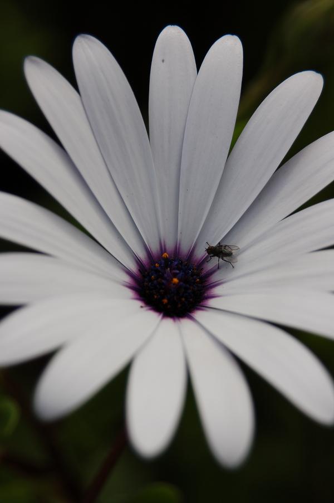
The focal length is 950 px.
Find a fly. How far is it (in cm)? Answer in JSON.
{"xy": [222, 253], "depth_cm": 12.6}
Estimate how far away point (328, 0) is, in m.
0.13
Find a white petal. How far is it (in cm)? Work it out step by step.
Location: (170, 120)
Edges: (167, 248), (172, 26)
Size in the image = √((172 − 167)² + (248 − 26)²) = 222 px
True size ≈ 2.8 cm
Distance from the camera = focal length × true size ÷ size in the image = 950 × 2.8 ÷ 222 = 12.0 cm
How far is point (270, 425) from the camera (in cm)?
16.5
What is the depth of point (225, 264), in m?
0.13
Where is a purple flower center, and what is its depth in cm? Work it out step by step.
Location: (171, 286)
Edges: (132, 278), (206, 291)
Size in the image = √((206 − 132)² + (291 − 278)²) = 75 px
True size ≈ 1.0 cm
Distance from the camera = focal length × true size ÷ size in the image = 950 × 1.0 ÷ 75 = 12.7 cm
